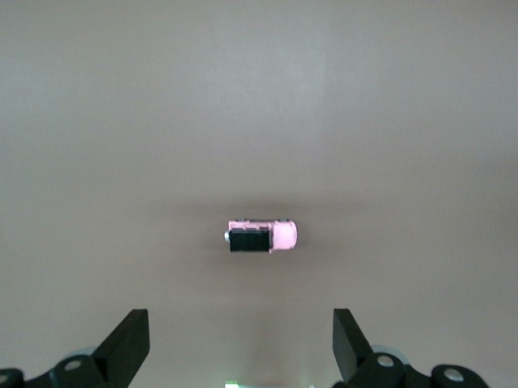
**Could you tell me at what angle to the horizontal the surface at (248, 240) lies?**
approximately 1 degree

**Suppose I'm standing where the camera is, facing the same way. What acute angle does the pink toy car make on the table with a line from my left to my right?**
approximately 0 degrees

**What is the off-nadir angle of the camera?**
approximately 12 degrees

